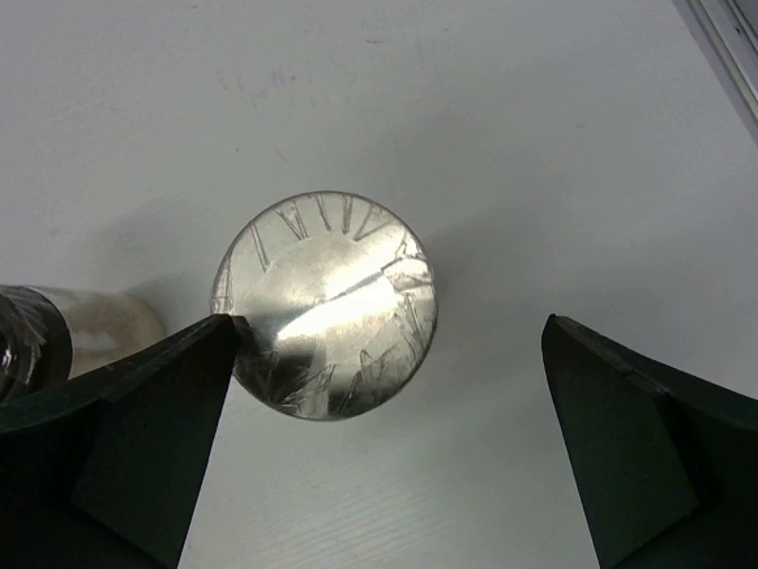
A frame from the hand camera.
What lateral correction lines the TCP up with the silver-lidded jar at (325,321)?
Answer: 1.7 cm to the left.
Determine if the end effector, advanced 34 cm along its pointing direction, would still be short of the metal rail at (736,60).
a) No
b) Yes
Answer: a
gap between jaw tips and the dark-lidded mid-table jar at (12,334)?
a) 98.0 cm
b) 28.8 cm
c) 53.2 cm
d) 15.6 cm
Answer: d
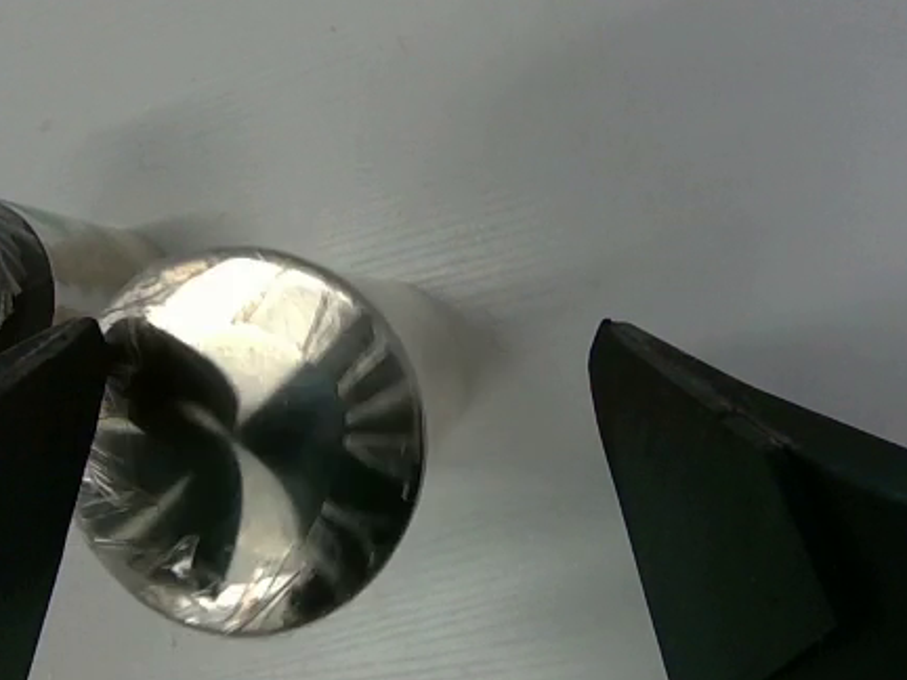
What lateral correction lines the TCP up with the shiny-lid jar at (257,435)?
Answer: 1.5 cm to the left.
